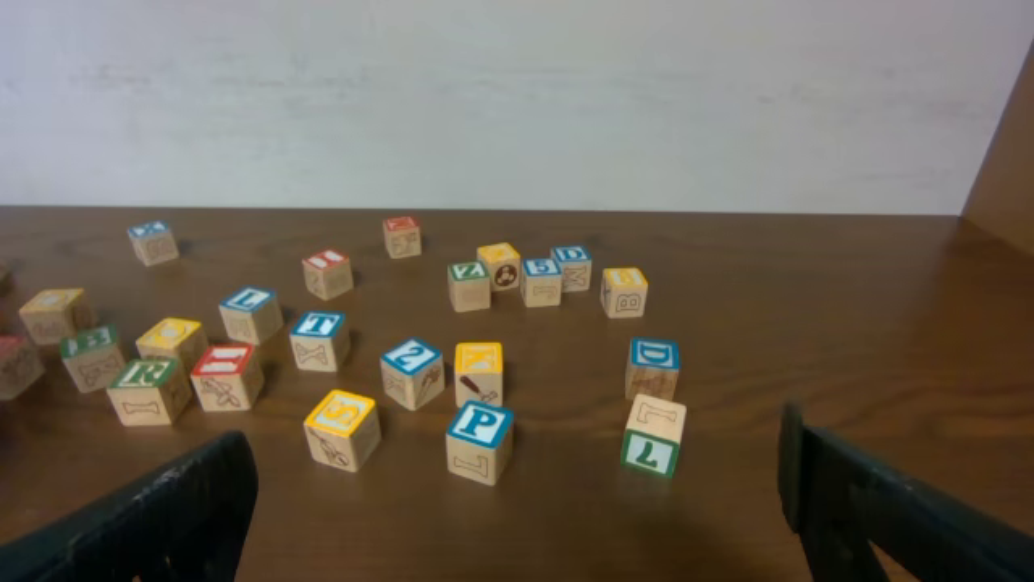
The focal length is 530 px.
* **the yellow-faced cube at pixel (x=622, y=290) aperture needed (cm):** 3.6
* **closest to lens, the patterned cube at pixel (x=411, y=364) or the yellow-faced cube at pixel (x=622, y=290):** patterned cube
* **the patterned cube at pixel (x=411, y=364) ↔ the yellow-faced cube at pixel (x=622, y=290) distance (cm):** 18.5
